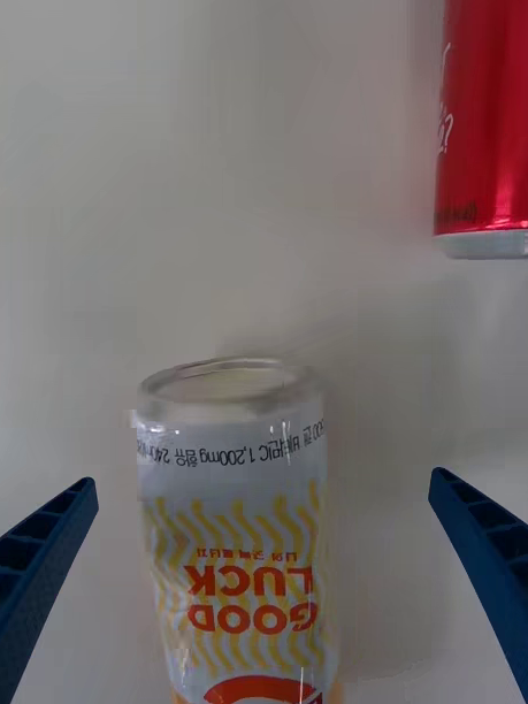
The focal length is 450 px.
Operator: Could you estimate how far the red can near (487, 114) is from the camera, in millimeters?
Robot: That's 93 millimeters.
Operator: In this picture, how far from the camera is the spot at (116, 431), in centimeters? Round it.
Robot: It's 16 centimeters away.
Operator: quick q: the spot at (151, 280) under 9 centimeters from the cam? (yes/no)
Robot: No
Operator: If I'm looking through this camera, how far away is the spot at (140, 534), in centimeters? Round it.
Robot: The spot at (140, 534) sits about 17 centimeters away.
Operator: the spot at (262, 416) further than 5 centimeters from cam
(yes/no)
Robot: Yes
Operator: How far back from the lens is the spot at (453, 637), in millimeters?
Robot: About 163 millimeters.
